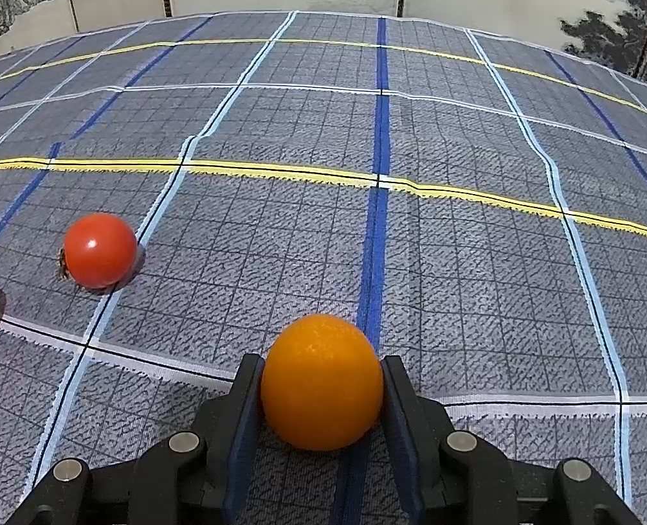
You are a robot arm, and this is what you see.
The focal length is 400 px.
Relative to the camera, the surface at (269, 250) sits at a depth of 161mm.
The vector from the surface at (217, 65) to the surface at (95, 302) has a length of 238mm.
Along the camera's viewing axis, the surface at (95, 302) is 143mm out.
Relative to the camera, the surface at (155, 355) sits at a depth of 129mm.
